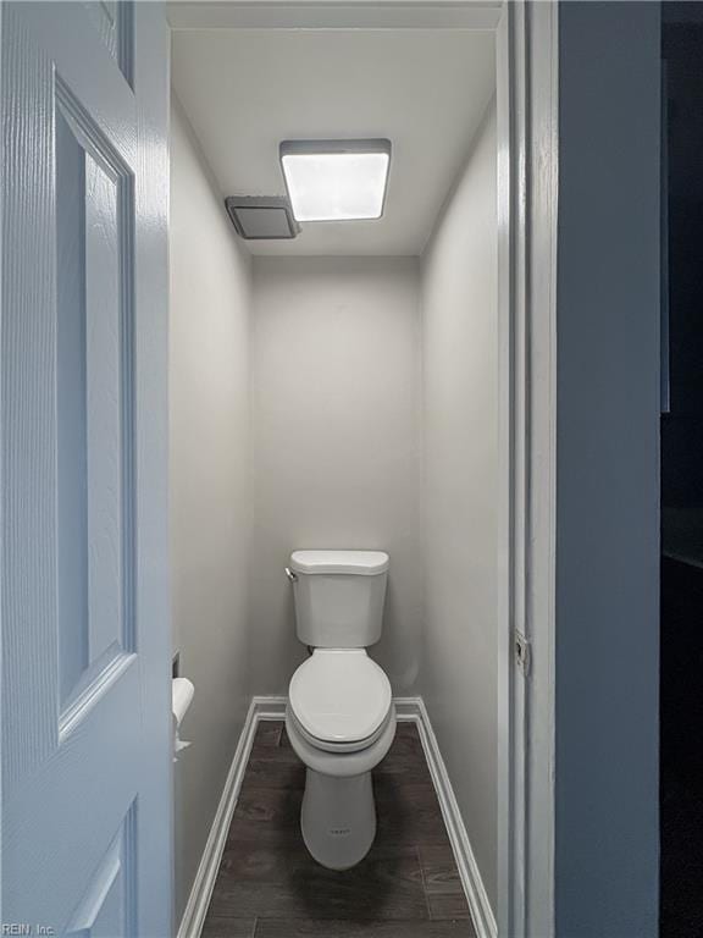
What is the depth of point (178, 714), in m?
1.137
